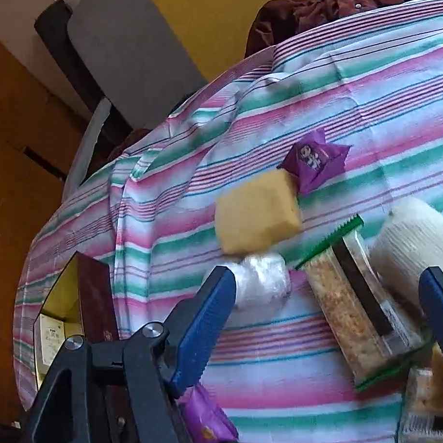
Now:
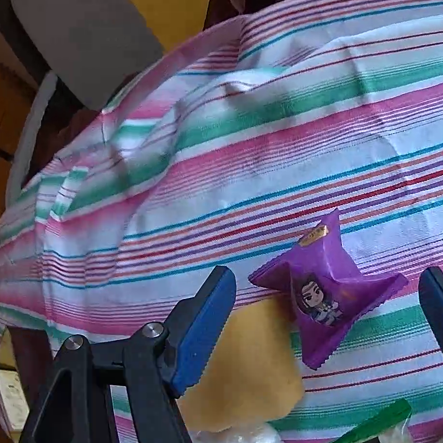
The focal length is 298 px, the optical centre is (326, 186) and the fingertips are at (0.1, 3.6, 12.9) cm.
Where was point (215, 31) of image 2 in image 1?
[255, 56]
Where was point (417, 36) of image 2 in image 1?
[375, 45]
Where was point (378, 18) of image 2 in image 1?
[353, 39]
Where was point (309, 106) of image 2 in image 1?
[312, 87]
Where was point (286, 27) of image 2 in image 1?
[298, 50]
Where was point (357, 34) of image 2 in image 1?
[339, 48]
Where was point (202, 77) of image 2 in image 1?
[248, 81]
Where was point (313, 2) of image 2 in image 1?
[314, 34]
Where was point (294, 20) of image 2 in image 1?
[303, 46]
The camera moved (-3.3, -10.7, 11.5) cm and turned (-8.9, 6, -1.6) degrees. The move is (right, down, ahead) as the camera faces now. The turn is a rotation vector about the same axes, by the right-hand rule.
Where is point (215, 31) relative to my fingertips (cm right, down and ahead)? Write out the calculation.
Same point in image 1: (255, 56)
Lens distortion: large, but it has little effect on this depth
Without the rotation = (255, 56) rotated by (8.9, -6, 1.6) degrees = (218, -12)
Parallax in y = -12 - 31 = -43 px
Pixels from centre = -12 - 186 = -198 px
Depth = (focal length * move down - pixels from centre * move ahead) / parallax = (298 * (-10.7) - (-198) * 11.5) / (-43) = (-3188.6 - (-2277)) / (-43) = -911.6 / (-43) = 21.2 cm
Right of the camera ≈ -9.3 cm
Down from the camera ≈ -13.0 cm
From the fingertips = (right, down, depth) - fingertips = (-9.3, -13.0, 21.2) - (0.1, 3.6, 12.9) = (-9.4, -16.6, 8.3) cm
Between the fingers? no
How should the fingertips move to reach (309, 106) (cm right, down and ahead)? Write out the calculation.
Same point in image 1: (312, 87)
Lens distortion: small
Without the rotation = (312, 87) rotated by (8.9, -6, 1.6) degrees = (282, 30)
Parallax in y = 30 - 106 = -76 px
Pixels from centre = 30 - 186 = -156 px
Depth = (focal length * move down - pixels from centre * move ahead) / parallax = (298 * (-10.7) - (-156) * 11.5) / (-76) = (-3188.6 - (-1794)) / (-76) = -1394.6 / (-76) = 18.3 cm
Right of the camera ≈ -1.1 cm
Down from the camera ≈ -5.1 cm
From the fingertips = (right, down, depth) - fingertips = (-1.1, -5.1, 18.3) - (0.1, 3.6, 12.9) = (-1.2, -8.7, 5.4) cm
Between the fingers? no
